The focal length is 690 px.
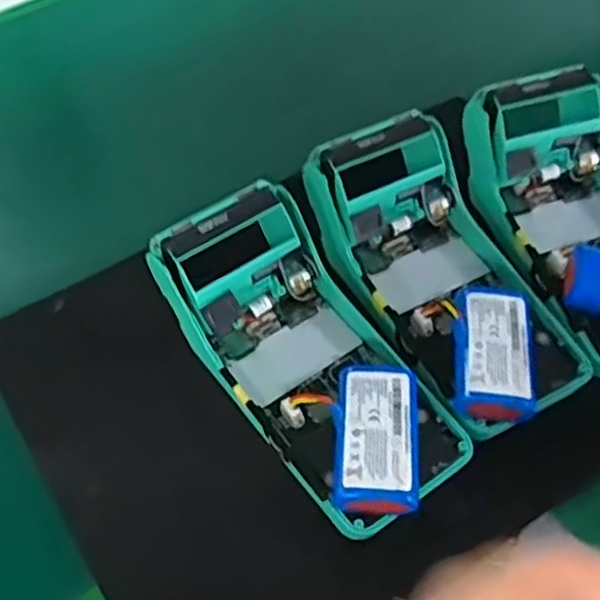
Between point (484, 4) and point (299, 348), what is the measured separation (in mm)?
838

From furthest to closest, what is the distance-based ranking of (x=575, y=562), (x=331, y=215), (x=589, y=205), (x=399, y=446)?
(x=589, y=205)
(x=331, y=215)
(x=399, y=446)
(x=575, y=562)

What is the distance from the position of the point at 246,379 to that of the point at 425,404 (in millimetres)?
89

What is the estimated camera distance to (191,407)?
346mm

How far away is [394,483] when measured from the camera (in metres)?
0.283

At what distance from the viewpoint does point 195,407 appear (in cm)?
34.7

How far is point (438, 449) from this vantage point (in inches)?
12.40

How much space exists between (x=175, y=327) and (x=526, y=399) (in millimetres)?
175

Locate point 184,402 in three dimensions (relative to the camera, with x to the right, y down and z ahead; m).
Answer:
(-0.058, 0.052, 0.346)

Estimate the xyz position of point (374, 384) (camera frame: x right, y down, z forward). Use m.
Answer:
(0.034, 0.038, 0.312)

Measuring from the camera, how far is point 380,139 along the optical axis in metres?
0.365

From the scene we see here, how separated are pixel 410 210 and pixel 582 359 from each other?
119 mm

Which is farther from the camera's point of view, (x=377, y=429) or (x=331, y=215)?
(x=331, y=215)

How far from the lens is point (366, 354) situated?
1.154ft

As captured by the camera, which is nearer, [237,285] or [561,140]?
[237,285]

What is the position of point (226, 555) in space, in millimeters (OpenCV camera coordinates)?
(-35, 122, 321)

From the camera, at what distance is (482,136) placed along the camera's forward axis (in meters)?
0.390

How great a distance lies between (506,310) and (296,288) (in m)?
0.104

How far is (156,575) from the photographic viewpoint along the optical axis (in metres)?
0.307

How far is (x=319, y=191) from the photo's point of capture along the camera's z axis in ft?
1.205

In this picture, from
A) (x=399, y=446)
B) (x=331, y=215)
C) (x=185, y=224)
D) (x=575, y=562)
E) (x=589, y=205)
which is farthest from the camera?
(x=589, y=205)

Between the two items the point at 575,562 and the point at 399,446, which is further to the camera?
the point at 399,446

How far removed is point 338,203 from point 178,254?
0.291 feet
